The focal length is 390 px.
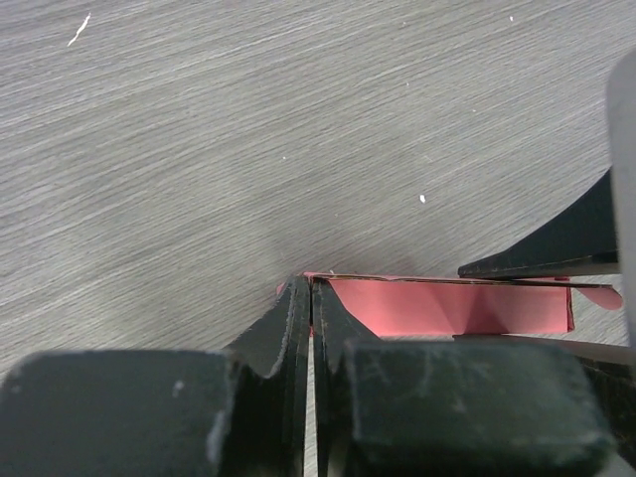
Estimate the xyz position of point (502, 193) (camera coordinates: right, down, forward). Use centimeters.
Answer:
(13.0, -3.4, 27.5)

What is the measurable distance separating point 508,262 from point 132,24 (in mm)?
257

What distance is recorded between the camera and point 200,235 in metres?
0.230

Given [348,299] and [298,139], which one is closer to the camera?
[348,299]

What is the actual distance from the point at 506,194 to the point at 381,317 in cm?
17.3

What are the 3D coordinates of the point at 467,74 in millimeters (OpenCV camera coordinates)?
(110, -123, 287)

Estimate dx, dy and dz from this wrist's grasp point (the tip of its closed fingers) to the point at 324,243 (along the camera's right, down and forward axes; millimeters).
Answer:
(7, -16, 94)

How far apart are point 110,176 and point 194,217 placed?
53mm

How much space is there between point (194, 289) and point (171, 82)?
13.0 centimetres

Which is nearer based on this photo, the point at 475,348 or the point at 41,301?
the point at 475,348

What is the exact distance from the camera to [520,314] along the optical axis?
6.74 inches

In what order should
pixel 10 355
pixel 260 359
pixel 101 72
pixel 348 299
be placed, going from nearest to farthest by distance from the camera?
pixel 260 359
pixel 348 299
pixel 10 355
pixel 101 72

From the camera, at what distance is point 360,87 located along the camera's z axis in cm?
26.7

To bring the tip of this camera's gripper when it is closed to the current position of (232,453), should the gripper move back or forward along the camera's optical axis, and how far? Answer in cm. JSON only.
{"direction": "back", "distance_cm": 11.2}

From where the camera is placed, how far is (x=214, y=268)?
8.99 inches

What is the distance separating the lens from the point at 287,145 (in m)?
0.250

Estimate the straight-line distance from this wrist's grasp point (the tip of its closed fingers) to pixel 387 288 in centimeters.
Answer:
3.2

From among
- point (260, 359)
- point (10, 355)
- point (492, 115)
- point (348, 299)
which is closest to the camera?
point (260, 359)

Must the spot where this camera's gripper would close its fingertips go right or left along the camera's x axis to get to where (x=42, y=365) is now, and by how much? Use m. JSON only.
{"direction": "left", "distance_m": 0.021}

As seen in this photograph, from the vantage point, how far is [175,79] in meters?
0.243

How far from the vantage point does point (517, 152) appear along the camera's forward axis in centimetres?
28.4

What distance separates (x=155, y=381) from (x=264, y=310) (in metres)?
0.200

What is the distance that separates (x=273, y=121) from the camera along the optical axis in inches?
9.88

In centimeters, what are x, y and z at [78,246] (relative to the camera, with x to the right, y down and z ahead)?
(-13.4, 0.4, 21.6)

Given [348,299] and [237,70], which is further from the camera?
[237,70]

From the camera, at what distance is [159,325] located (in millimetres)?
217

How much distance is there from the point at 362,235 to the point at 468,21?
191 mm
